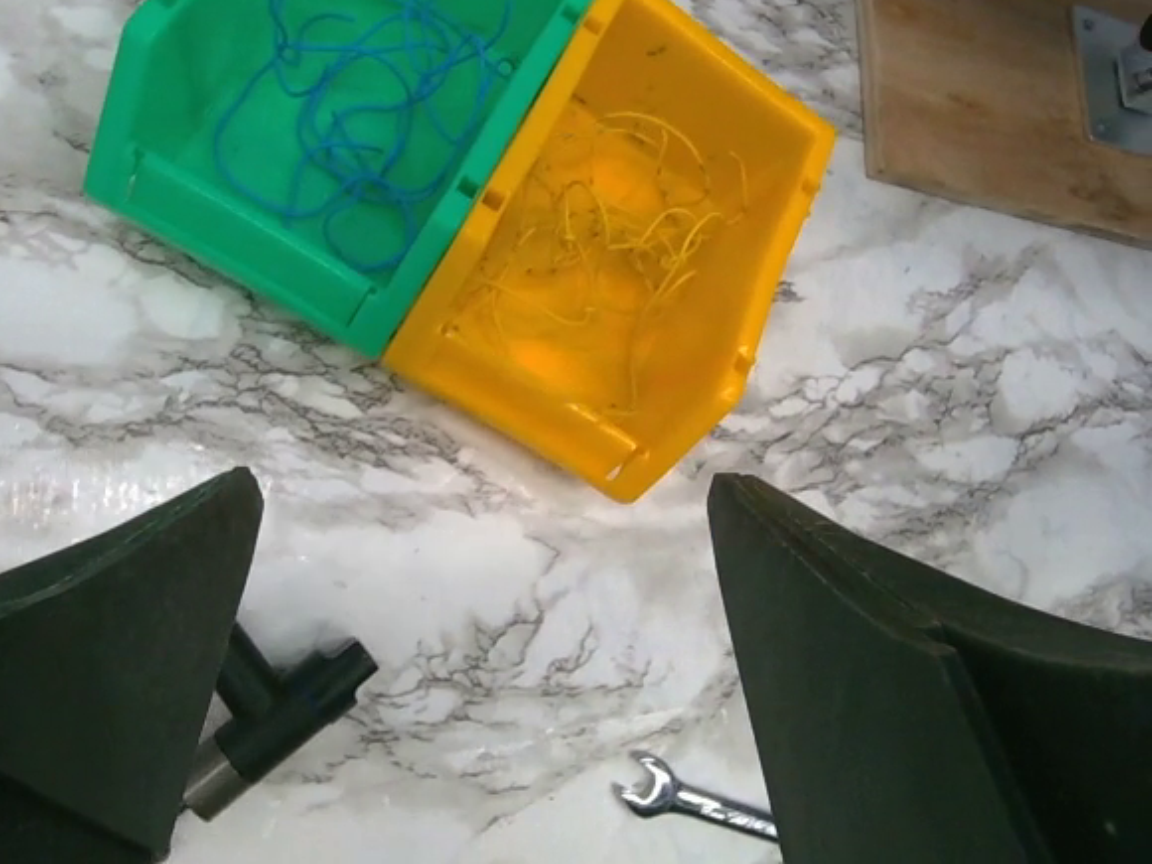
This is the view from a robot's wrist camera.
- which way does the small wrench at pixel (668, 793) move in the image to get to the yellow bin at pixel (588, 316), up or down?
= up
- Is the yellow bin at pixel (588, 316) too wide to fit in a gripper that opens to 29 cm? Yes or no?
= no
